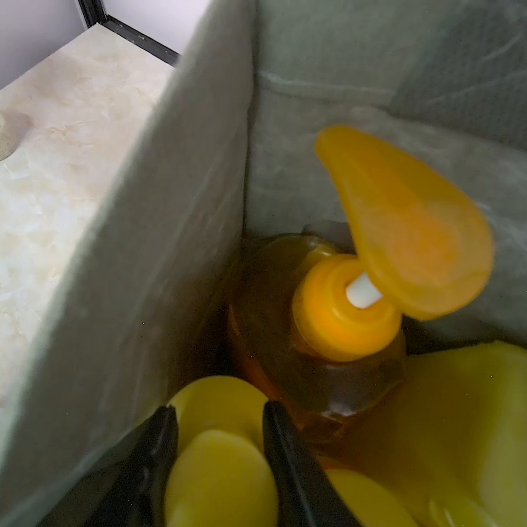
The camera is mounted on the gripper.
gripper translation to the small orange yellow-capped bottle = 3.4 cm to the right / 2.7 cm up / 2.2 cm forward
